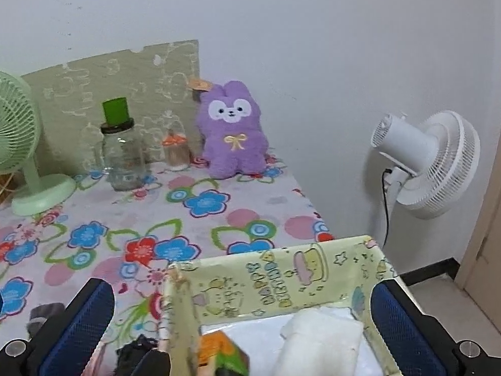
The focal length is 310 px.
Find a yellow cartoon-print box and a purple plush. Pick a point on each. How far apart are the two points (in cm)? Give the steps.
Yellow cartoon-print box: at (279, 281), depth ≈ 29.2 cm
Purple plush: at (228, 119), depth ≈ 63.6 cm
Gap in the image plane ≈ 24.7 cm
Depth gap = 63.6 - 29.2 = 34.4 cm
Straight-line distance = √(gap in the image plane² + depth gap²) = √(24.7² + 34.4²) = 42.3 cm
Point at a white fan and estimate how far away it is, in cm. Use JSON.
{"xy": [436, 155], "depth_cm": 64.4}
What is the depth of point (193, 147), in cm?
76.7
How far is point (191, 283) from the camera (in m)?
0.281
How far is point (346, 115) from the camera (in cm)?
79.0
